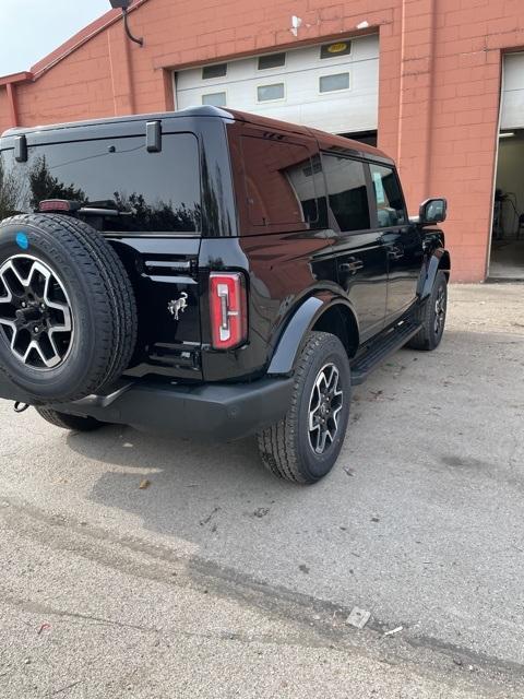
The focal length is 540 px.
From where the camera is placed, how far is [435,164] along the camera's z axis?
9.08 m

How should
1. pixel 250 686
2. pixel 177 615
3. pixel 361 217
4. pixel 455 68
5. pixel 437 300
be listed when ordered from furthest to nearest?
1. pixel 455 68
2. pixel 437 300
3. pixel 361 217
4. pixel 177 615
5. pixel 250 686

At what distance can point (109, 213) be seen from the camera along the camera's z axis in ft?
8.73

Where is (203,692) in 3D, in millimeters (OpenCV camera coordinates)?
(-195, 1146, 1815)

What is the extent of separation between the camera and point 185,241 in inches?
96.3

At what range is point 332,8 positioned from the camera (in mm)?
8906

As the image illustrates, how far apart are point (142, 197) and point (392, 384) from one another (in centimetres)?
296

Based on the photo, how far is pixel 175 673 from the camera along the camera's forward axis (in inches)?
74.5

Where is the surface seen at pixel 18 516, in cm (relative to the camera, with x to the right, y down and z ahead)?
(-130, 89, 290)

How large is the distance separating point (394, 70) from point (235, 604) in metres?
8.99

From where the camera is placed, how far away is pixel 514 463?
11.0ft

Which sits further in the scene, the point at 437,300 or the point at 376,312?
the point at 437,300

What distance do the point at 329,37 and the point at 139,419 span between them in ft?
28.7

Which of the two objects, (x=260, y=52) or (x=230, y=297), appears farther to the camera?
(x=260, y=52)

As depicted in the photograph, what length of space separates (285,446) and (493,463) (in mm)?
1411

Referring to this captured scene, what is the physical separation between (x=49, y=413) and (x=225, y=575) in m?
1.84

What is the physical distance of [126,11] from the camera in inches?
405

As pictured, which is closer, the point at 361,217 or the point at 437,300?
the point at 361,217

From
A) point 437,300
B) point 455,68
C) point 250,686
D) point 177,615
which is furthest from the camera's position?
point 455,68

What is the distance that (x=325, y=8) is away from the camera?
29.3ft

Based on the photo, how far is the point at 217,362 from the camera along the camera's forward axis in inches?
97.3

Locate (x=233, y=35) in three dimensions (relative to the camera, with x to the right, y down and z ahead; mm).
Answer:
(-513, -5562, 9641)

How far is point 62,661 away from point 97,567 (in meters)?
0.53
